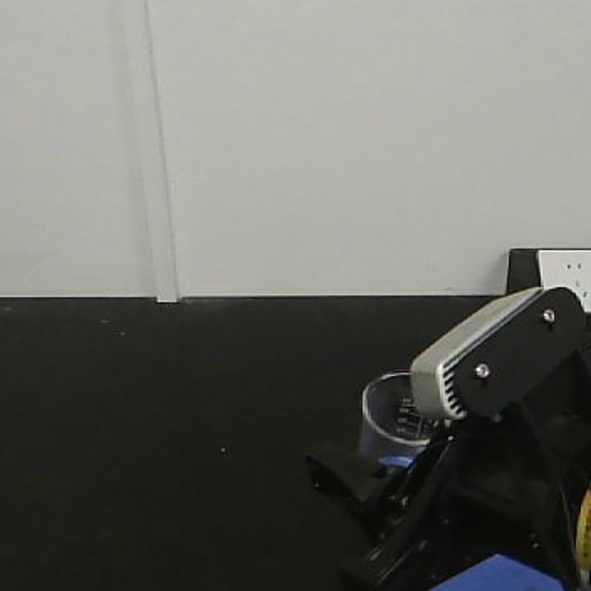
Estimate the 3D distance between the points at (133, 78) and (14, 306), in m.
0.344
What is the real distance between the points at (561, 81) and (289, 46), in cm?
31.4
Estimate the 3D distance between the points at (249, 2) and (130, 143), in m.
0.221
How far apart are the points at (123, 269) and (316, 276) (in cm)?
24.6
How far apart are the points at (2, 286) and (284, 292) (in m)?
0.364
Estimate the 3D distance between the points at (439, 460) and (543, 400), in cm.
6.3
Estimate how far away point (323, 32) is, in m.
0.931
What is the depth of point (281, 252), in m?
1.046
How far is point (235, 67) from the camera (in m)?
0.941
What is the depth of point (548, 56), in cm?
94.1
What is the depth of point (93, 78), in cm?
95.1
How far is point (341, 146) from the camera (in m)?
0.987
